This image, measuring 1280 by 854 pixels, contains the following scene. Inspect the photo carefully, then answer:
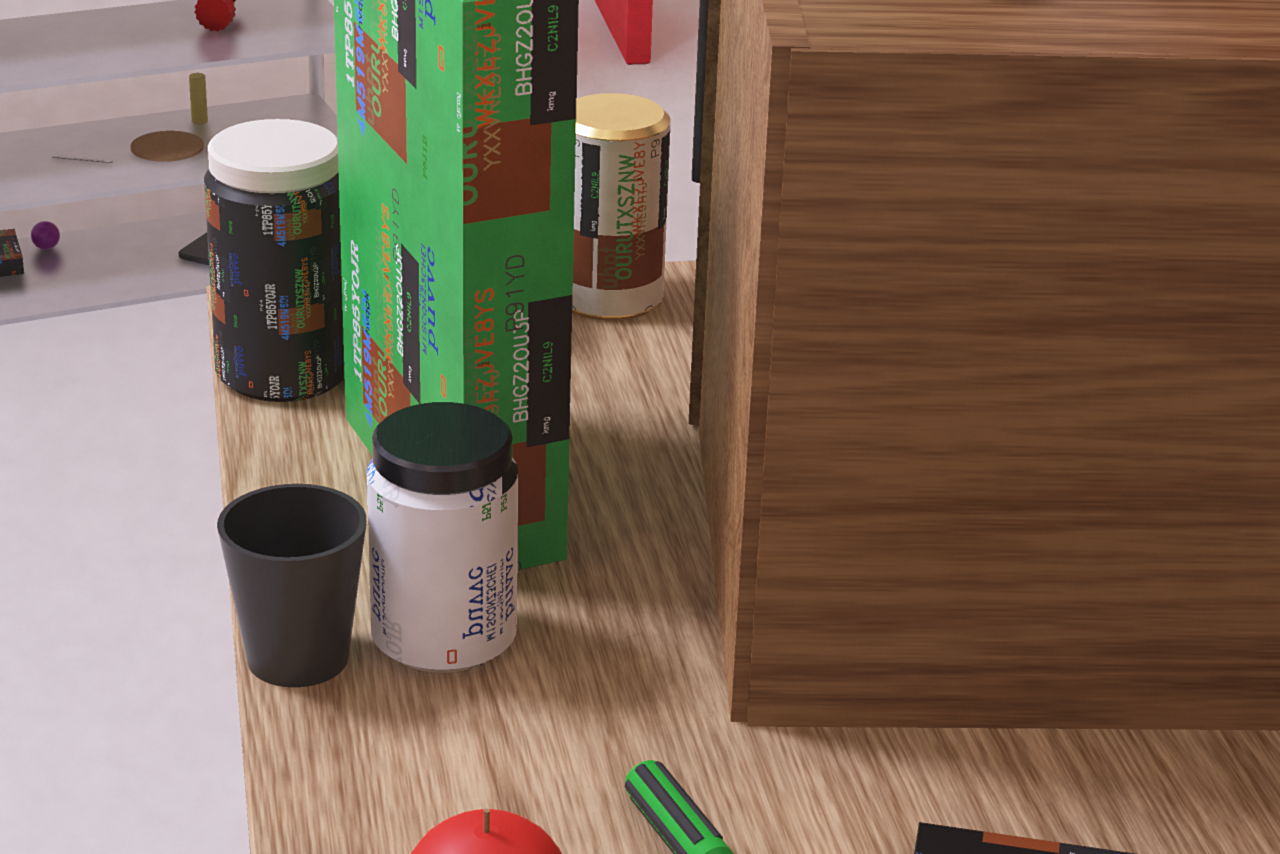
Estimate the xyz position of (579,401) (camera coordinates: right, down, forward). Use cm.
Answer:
(-3.4, -1.4, 138.5)

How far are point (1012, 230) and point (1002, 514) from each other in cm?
13.5

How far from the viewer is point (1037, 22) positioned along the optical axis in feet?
3.283

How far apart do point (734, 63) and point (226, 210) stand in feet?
1.048

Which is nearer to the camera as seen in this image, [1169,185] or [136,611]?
[1169,185]

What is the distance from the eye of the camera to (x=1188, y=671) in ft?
3.653

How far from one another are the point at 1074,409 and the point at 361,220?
40.5 centimetres

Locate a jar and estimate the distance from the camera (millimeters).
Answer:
[443, 536], 1106 millimeters

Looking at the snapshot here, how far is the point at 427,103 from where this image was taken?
3.731ft

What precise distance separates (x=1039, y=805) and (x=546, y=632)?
252 millimetres

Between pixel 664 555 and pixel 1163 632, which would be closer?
pixel 1163 632

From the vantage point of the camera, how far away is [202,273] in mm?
3176

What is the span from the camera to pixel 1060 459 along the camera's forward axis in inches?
41.61

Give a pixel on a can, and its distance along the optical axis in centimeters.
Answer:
[619, 206], 143.4 centimeters

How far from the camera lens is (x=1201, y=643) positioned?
110.6 cm

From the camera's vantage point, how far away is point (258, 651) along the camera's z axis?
1.128 metres

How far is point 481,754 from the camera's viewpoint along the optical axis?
3.594 feet

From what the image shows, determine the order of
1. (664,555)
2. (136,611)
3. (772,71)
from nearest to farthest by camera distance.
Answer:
(772,71)
(664,555)
(136,611)

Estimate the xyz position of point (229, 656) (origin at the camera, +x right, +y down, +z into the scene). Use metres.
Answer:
(-0.406, 0.227, 2.439)
